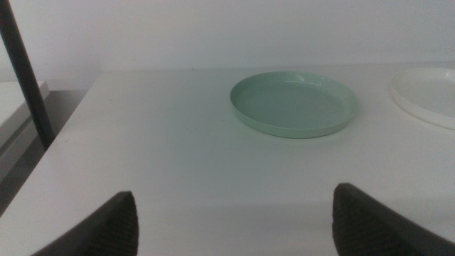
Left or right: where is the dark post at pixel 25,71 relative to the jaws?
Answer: left
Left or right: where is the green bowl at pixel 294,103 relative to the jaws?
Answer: right
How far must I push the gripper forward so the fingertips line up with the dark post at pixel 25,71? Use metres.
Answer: 0.282
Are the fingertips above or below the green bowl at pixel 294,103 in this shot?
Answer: below
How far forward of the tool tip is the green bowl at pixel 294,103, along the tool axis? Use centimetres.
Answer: 38.4
